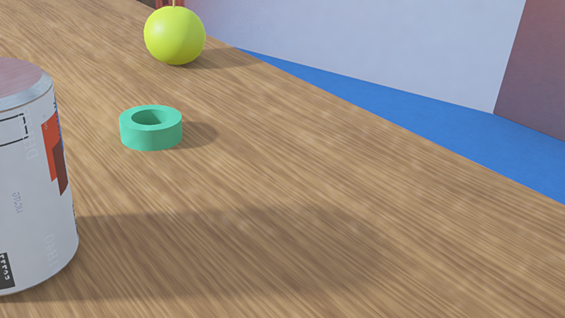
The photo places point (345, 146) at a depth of 44.6 centimetres.
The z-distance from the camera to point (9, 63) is 26.3 centimetres.
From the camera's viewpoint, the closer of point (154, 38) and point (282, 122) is point (282, 122).
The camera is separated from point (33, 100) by 23.5 centimetres.
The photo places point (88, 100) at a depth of 49.4 centimetres.
